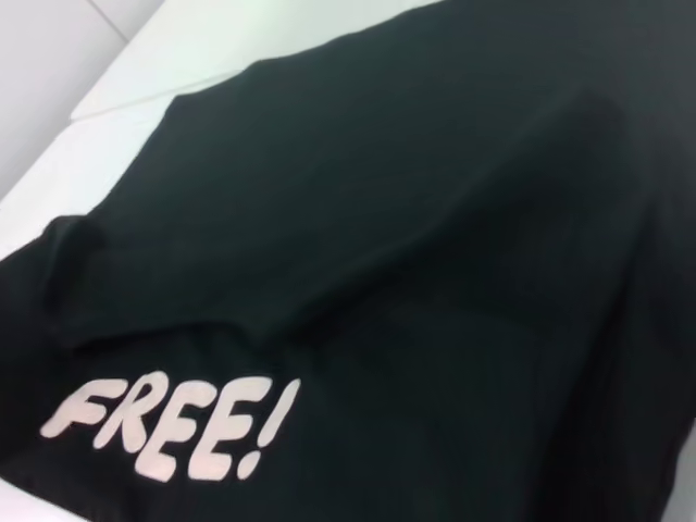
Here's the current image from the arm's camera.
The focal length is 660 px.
(1) Distance of the shirt at [413, 219] from the lens?
Solution: 35.8 cm
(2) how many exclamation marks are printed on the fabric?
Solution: Just one
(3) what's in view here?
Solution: A dark piece of fabric or clothing with pale lettering, lying on a white surface.
(4) Tell which is farther away: the spot at pixel [204, 306] or the spot at pixel [557, 199].
Solution: the spot at pixel [204, 306]
(5) is the spot at pixel [575, 20] nearer to camera compared to the spot at pixel [170, 56]
Solution: yep
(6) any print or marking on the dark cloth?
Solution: Yes, it has "FREE!" printed in pale pinkish-white rounded letters near the lower left.
